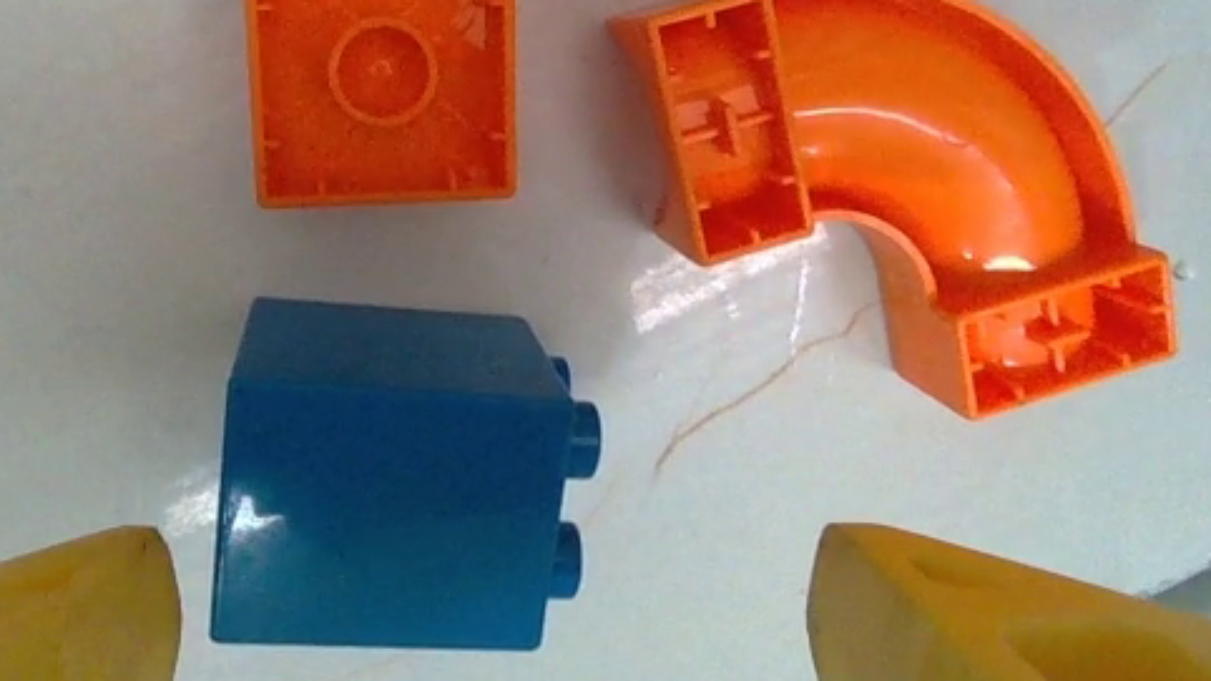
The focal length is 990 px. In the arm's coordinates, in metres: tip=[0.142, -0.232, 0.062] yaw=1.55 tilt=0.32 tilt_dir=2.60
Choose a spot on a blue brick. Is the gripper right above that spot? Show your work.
Blue brick: at (388, 476)
Where the gripper would land: (467, 497)
Error right in the image ≈ -0.009 m
Error up in the image ≈ 0.003 m
Image right, in the arm's axes = (cos(yaw), sin(yaw)) = (cos(1.55), sin(1.55)) = (0.021, 1.000)
Image up, in the arm's axes = (-sin(yaw), cos(yaw)) = (-1.000, 0.021)
Move = error right · image right + error up · image up = -0.009 · (0.021, 1.000) + 0.003 · (-1.000, 0.021) = (-0.003, -0.009) m
Goal = tip + move = (0.142, -0.232) + (-0.003, -0.009) = (0.139, -0.241) m
Length of the move = √((-0.003)² + (-0.009)²) = 0.009 m
Lined up (within 0.02 m)? 0.009 < 0.02, so yes
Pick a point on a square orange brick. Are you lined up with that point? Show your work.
Square orange brick: at (380, 66)
Where the gripper would land: (467, 497)
Error right in the image ≈ -0.007 m
Error up in the image ≈ 0.047 m
Image right, in the arm's axes = (cos(yaw), sin(yaw)) = (cos(1.55), sin(1.55)) = (0.021, 1.000)
Image up, in the arm's axes = (-sin(yaw), cos(yaw)) = (-1.000, 0.021)
Move = error right · image right + error up · image up = -0.007 · (0.021, 1.000) + 0.047 · (-1.000, 0.021) = (-0.047, -0.006) m
Goal = tip + move = (0.142, -0.232) + (-0.047, -0.006) = (0.095, -0.238) m
Length of the move = √((-0.047)² + (-0.006)²) = 0.047 m
Lined up (within 0.02 m)? 0.047 ≥ 0.02, so no
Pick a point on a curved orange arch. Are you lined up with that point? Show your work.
Curved orange arch: at (928, 174)
Where the gripper would land: (467, 497)
Error right in the image ≈ 0.065 m
Error up in the image ≈ 0.031 m
Image right, in the arm's axes = (cos(yaw), sin(yaw)) = (cos(1.55), sin(1.55)) = (0.021, 1.000)
Image up, in the arm's axes = (-sin(yaw), cos(yaw)) = (-1.000, 0.021)
Move = error right · image right + error up · image up = 0.065 · (0.021, 1.000) + 0.031 · (-1.000, 0.021) = (-0.030, 0.066) m
Goal = tip + move = (0.142, -0.232) + (-0.030, 0.066) = (0.112, -0.166) m
Length of the move = √((-0.030)² + 0.066²) = 0.072 m
Lined up (within 0.02 m)? 0.072 ≥ 0.02, so no
